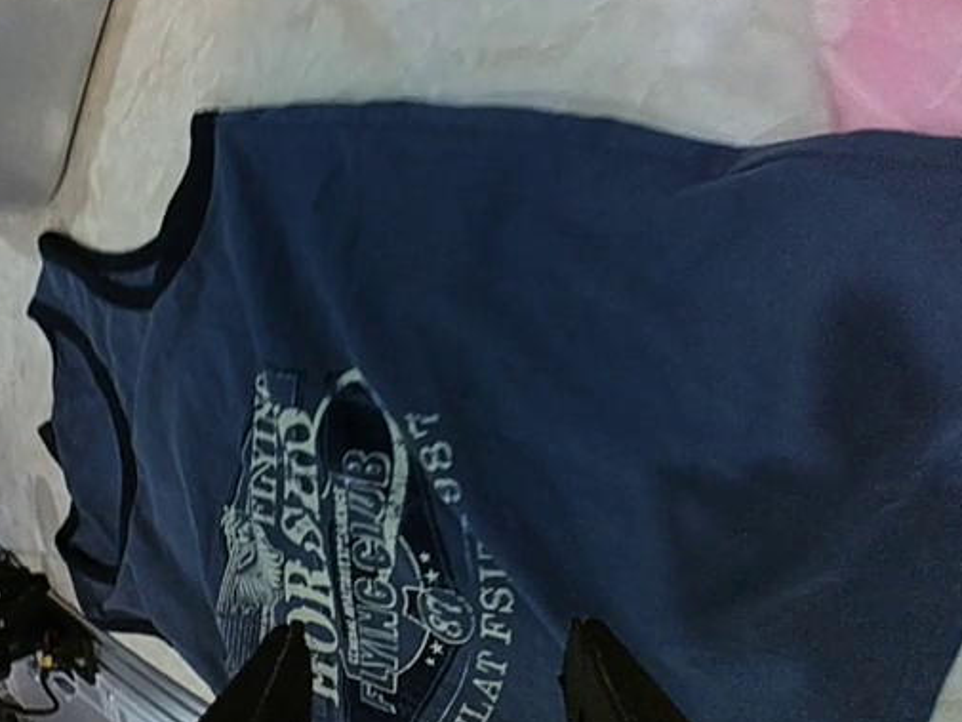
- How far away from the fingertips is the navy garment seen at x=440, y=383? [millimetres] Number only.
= 217
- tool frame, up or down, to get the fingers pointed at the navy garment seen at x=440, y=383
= down
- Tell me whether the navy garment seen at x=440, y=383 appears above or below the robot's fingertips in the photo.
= above
